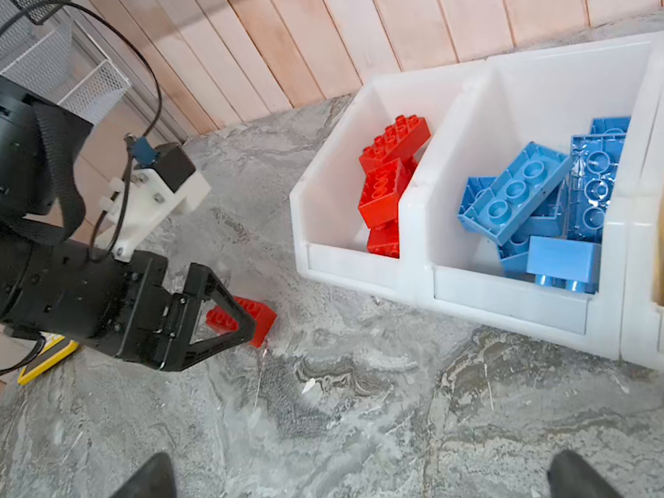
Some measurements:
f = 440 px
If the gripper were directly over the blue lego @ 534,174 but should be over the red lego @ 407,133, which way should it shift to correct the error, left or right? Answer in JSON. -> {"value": "left"}
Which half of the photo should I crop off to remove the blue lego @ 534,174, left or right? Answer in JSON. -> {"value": "right"}
